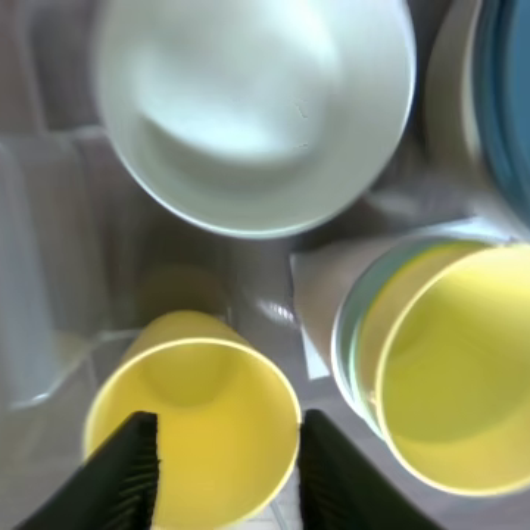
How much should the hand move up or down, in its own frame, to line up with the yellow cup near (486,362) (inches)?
The gripper should go 1.7 in down.
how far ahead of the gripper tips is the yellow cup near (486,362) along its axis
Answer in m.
About 0.079 m, forward only.
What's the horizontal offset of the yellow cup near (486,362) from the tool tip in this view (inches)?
Close to 4.2 in right.
